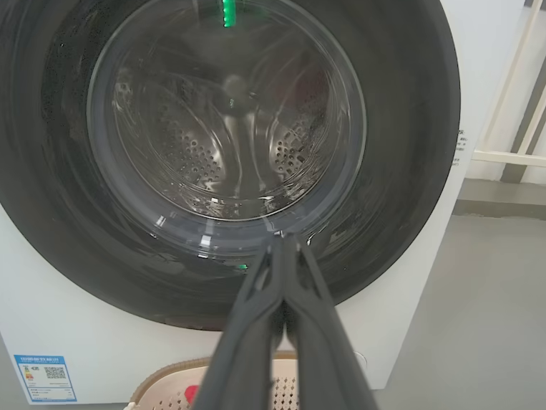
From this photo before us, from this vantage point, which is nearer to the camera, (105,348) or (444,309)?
(105,348)

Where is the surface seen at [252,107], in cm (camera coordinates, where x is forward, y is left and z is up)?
(42.1, 2.2, 11.7)

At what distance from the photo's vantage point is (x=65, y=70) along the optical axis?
1.142 ft

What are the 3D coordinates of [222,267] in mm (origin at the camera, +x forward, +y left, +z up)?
(464, 63, -84)

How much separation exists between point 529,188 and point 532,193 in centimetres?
5.9

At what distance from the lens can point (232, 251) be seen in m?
0.483

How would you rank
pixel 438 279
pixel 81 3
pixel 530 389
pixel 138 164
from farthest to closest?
pixel 438 279 > pixel 530 389 > pixel 138 164 > pixel 81 3

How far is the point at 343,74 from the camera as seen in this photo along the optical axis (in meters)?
0.382

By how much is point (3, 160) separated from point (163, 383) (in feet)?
1.182

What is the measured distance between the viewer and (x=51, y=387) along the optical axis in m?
0.556

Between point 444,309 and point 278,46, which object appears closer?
point 278,46

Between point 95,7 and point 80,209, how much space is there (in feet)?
0.687

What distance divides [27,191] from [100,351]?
0.913 feet

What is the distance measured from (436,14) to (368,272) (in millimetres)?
305

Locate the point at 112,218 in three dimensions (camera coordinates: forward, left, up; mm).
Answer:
(424, 188, -17)

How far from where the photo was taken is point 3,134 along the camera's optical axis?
0.350 meters

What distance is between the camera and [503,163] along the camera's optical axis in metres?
1.698

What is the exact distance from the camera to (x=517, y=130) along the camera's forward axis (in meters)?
1.603

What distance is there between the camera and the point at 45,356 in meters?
0.525

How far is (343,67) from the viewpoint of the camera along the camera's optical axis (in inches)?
14.78

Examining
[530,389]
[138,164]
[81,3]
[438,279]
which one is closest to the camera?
[81,3]

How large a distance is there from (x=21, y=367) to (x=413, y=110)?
657mm

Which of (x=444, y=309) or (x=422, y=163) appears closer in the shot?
(x=422, y=163)
